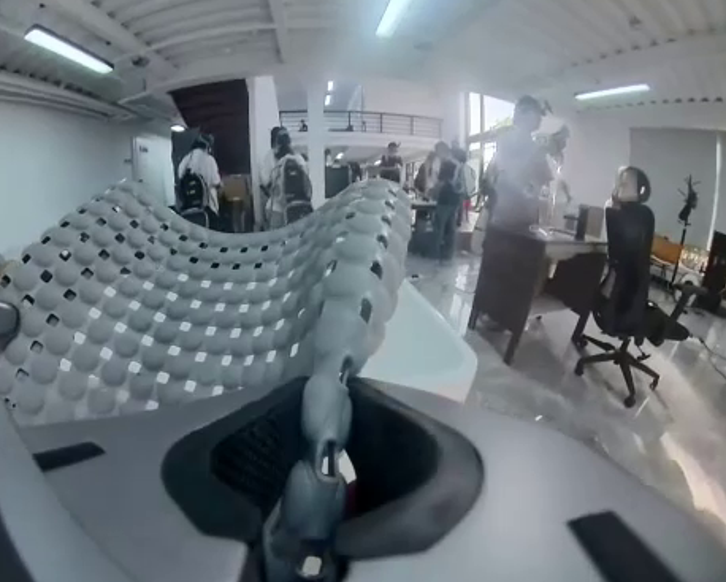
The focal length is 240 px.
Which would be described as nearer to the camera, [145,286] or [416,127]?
[145,286]

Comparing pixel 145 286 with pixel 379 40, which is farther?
pixel 379 40

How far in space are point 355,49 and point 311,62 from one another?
60.5 centimetres

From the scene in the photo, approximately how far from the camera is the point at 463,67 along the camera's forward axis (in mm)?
2518

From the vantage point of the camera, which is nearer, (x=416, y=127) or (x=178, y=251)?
(x=178, y=251)

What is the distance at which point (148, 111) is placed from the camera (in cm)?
235.1

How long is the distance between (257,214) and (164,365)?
347.4 cm

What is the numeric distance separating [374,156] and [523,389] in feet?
24.83

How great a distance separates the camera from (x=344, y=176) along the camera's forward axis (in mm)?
3259

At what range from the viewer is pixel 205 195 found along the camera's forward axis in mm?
1939

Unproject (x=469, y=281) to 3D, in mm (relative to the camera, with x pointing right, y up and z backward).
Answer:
(1202, 89, -2620)

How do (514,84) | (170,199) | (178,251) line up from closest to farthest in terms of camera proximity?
1. (178,251)
2. (514,84)
3. (170,199)

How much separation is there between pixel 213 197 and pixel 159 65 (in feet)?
6.86

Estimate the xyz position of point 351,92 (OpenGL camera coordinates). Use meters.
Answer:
(-0.198, 5.945, -5.794)

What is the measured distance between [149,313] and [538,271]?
1.46 metres

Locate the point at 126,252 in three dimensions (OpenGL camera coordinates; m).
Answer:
(-0.207, 0.028, -0.149)

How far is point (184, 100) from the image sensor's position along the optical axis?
2.38m

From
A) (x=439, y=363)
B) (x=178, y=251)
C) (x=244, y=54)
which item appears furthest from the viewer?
(x=244, y=54)

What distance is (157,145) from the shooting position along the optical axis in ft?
10.96

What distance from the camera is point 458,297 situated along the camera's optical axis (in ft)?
7.38

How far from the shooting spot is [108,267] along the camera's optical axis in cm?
13.5

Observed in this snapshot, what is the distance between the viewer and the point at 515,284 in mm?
1282

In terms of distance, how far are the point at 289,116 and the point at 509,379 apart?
7537mm
